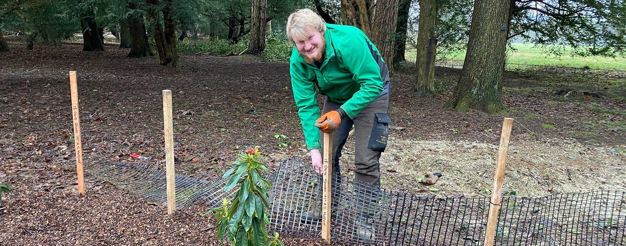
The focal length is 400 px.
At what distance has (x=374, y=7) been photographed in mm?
8039

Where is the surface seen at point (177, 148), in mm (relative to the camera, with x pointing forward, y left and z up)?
(4418, 1501, -284)

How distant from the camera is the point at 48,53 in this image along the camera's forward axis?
14531 mm

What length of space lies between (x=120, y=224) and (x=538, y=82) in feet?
39.1

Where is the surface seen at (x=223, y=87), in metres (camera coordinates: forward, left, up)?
(8.60, 1.92, 0.76)

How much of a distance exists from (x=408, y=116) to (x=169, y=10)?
7.52m

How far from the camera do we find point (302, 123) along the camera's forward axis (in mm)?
2541

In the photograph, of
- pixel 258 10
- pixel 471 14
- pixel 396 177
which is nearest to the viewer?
pixel 396 177

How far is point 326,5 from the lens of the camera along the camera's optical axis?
16875 millimetres

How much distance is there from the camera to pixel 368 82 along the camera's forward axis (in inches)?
90.3

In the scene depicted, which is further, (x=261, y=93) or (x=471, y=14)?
(x=471, y=14)

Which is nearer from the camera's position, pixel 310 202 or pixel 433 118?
pixel 310 202

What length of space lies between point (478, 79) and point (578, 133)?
1581 mm

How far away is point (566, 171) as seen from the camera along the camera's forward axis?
411 cm

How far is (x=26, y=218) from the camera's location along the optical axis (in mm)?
2719

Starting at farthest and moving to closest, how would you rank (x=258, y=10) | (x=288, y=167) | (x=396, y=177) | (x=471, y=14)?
(x=258, y=10)
(x=471, y=14)
(x=396, y=177)
(x=288, y=167)

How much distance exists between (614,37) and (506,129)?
1025 centimetres

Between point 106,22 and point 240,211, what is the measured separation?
13.7m

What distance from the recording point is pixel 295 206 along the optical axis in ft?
9.54

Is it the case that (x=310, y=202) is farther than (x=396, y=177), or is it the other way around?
(x=396, y=177)

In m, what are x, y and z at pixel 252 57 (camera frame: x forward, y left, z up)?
(17.23, 2.59, 2.85)

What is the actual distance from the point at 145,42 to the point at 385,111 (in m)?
14.4

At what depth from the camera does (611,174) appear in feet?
13.4
